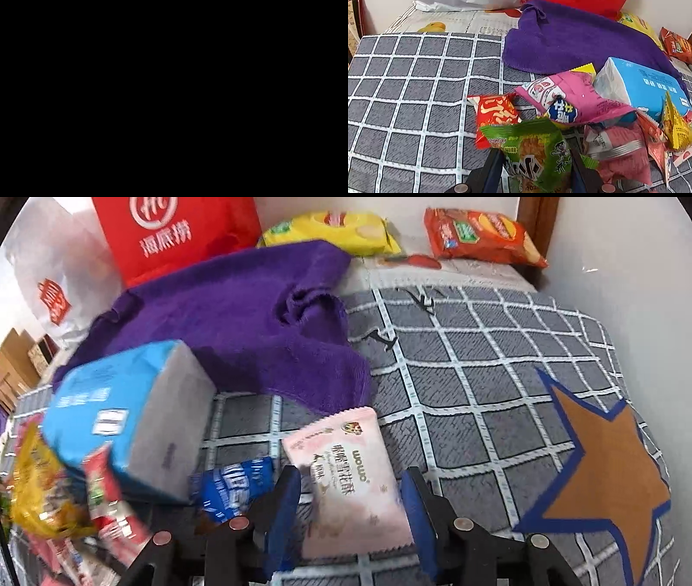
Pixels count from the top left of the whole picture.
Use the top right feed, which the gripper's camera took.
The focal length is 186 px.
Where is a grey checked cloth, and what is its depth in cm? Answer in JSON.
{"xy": [402, 93], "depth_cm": 18.4}
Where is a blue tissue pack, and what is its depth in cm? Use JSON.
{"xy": [642, 84], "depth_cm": 20.2}
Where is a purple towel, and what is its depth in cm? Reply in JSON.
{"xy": [576, 42], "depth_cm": 32.9}
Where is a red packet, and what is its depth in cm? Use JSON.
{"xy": [496, 111], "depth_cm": 17.5}
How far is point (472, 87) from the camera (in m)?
0.209
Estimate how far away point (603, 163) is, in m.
0.161
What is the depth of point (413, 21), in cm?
28.4
